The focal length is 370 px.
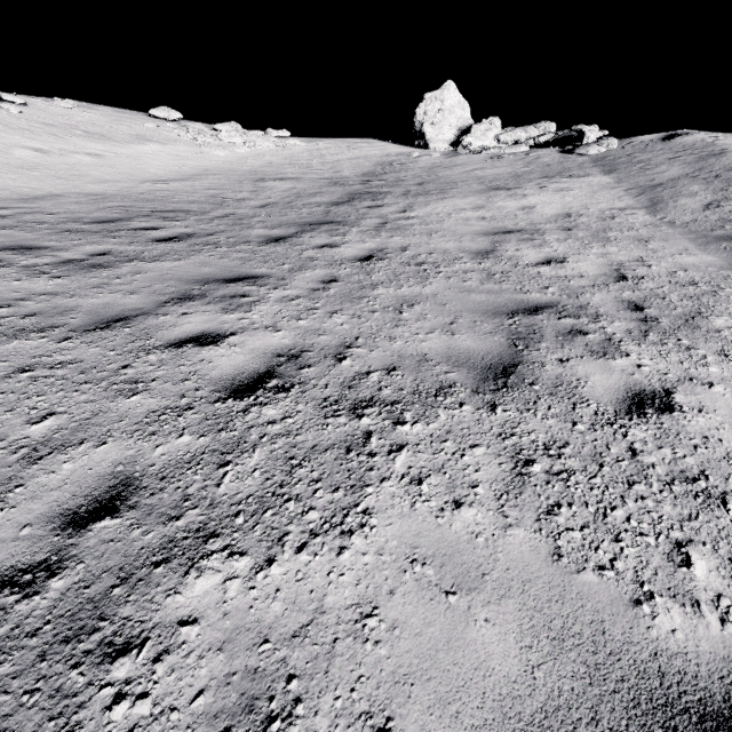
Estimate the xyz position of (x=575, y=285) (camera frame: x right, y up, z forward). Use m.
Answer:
(3.12, 1.20, 5.43)

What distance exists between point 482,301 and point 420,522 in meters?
3.53

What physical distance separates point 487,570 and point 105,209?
37.3ft

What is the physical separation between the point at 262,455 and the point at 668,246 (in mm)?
8448

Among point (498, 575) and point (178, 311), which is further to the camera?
point (178, 311)

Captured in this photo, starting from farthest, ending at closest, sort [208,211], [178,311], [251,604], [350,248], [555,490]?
[208,211] → [350,248] → [178,311] → [555,490] → [251,604]

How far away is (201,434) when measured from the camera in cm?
260

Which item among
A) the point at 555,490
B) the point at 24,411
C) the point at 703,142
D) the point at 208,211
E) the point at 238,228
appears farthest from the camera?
the point at 703,142

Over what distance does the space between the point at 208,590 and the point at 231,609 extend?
0.15 meters

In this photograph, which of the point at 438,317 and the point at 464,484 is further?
the point at 438,317

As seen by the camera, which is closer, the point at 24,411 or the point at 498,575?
the point at 498,575

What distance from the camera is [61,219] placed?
321 inches

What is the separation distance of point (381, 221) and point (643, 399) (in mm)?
7394

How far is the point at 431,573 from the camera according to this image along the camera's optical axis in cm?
179

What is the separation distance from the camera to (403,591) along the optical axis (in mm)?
1719

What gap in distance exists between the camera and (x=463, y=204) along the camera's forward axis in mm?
10211

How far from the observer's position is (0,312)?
4.15 metres

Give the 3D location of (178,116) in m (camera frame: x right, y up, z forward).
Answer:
(-10.86, 14.51, 21.25)

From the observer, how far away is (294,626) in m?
1.59

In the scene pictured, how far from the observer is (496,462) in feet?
7.89

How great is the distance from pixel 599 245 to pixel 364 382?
6.50 m

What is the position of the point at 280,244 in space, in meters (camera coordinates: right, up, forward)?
(-1.69, 2.41, 7.24)

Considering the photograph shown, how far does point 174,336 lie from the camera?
12.5 ft
